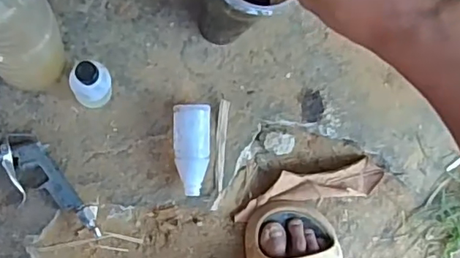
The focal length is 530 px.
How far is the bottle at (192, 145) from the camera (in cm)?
60.0
